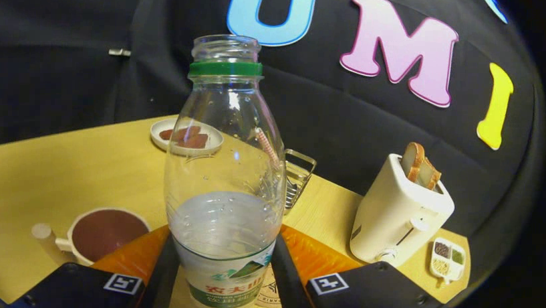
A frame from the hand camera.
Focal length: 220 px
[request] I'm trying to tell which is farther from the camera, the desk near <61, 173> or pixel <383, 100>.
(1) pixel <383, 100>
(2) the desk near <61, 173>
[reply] 1
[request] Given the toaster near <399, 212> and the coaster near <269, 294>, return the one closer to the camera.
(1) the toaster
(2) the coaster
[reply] 2
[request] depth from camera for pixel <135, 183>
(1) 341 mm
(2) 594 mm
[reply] 1
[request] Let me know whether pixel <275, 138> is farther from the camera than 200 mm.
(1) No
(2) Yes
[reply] 1
